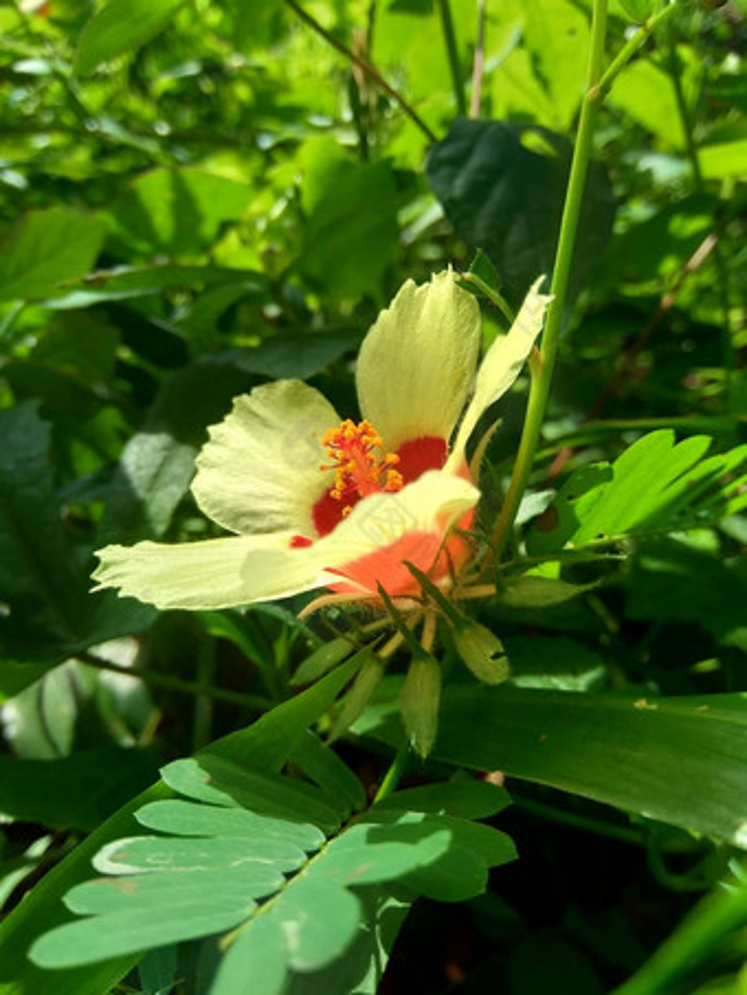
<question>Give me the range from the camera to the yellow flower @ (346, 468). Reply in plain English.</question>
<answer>Looking through the camera, the yellow flower @ (346, 468) is about 22.0 centimeters away.</answer>
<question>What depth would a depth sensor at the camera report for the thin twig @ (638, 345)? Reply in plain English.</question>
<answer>The camera sees the thin twig @ (638, 345) at a depth of 30.3 centimeters.</answer>
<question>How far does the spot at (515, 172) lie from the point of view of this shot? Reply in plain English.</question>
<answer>The range from the camera to the spot at (515, 172) is 25.5 centimeters.</answer>
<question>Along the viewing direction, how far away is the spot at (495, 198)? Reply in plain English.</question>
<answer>Measured from the camera, the spot at (495, 198) is 25.2 centimeters away.</answer>
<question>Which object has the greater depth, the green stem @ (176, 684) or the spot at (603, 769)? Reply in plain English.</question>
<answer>Of the green stem @ (176, 684) and the spot at (603, 769), the one sitting further away is the green stem @ (176, 684).</answer>
